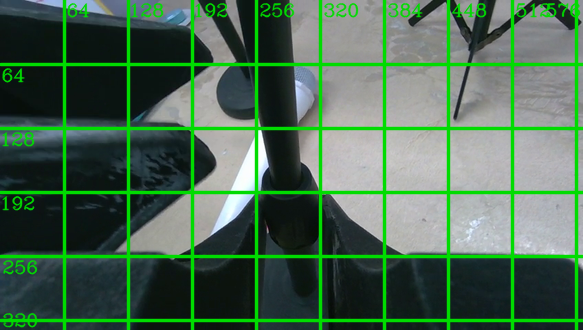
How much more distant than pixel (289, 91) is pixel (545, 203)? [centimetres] About 14.2 centimetres
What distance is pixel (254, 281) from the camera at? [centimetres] About 8.6 centimetres
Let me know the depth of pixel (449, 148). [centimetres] About 26.6 centimetres
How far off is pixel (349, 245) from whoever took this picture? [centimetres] About 8.4 centimetres
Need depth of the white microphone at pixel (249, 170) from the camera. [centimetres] About 27.8 centimetres
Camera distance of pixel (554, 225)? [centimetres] About 21.2 centimetres
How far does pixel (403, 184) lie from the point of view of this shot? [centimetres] About 26.2 centimetres
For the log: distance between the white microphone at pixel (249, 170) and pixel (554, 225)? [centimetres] About 24.1 centimetres
